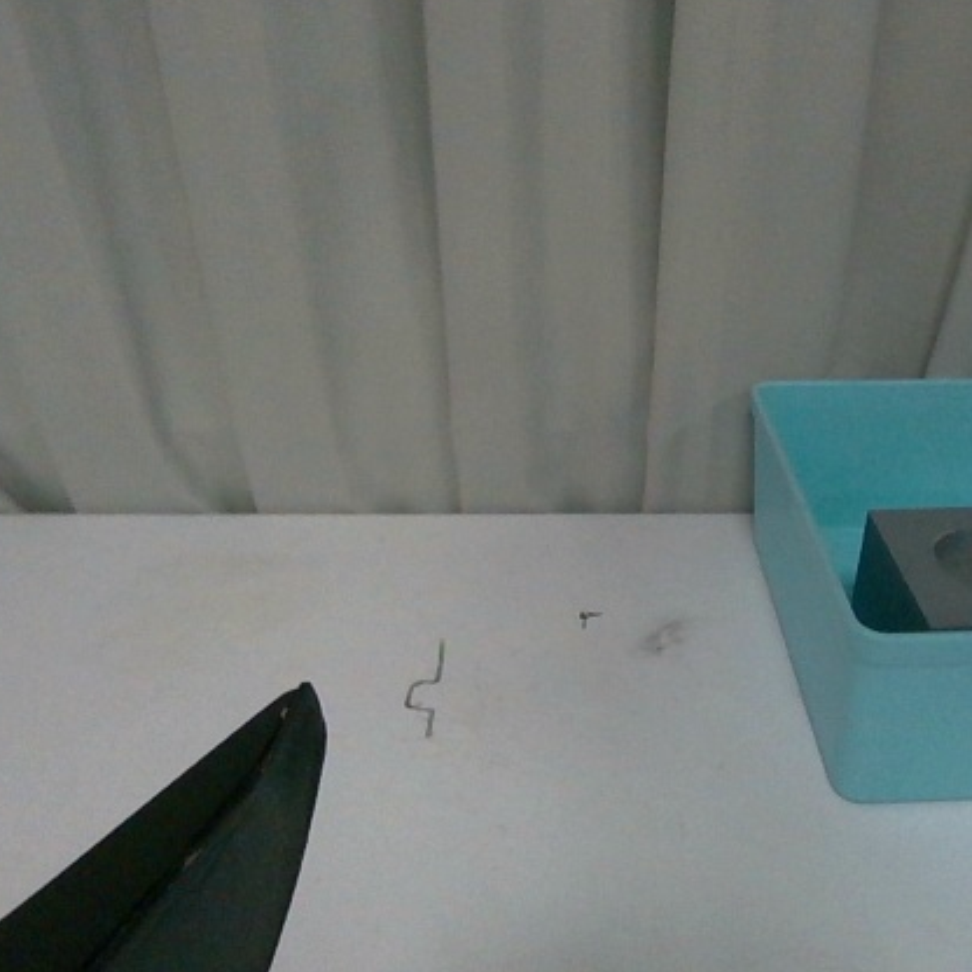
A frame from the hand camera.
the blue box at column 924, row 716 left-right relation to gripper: right
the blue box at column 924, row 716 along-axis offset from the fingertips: 205 millimeters
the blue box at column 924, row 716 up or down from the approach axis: down
